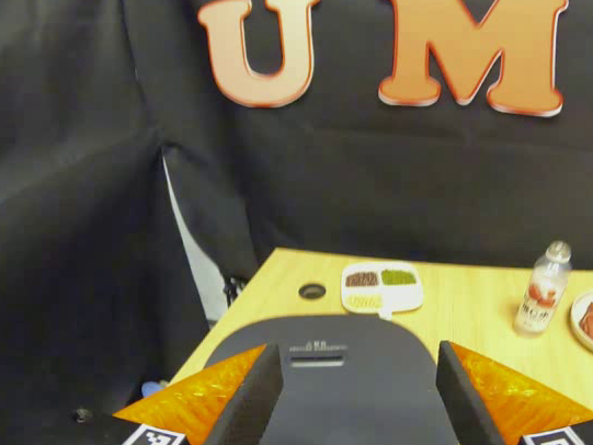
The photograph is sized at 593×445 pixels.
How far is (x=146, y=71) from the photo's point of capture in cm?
83.9

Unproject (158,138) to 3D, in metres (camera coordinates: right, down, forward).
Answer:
(-0.416, -0.271, 0.955)

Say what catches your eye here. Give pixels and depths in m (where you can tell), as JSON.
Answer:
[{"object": "cooker", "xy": [334, 425]}, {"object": "dish", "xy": [379, 288], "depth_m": 0.683}]

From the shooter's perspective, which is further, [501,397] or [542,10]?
[542,10]

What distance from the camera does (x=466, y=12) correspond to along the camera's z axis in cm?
45.4

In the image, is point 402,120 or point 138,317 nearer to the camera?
point 402,120

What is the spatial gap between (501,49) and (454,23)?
100mm

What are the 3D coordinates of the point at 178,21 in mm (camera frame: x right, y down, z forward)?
(-349, -601, 767)

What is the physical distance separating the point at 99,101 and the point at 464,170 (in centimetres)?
87.7

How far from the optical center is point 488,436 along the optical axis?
70mm

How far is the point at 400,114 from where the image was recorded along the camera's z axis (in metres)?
0.626

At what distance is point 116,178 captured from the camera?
82.3 centimetres

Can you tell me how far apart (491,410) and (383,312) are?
55.5cm

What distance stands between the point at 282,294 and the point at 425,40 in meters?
0.655

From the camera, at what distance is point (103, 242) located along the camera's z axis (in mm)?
804

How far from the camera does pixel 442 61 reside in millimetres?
529

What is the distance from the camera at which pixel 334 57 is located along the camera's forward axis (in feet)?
2.057

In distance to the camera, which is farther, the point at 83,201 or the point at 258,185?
the point at 258,185
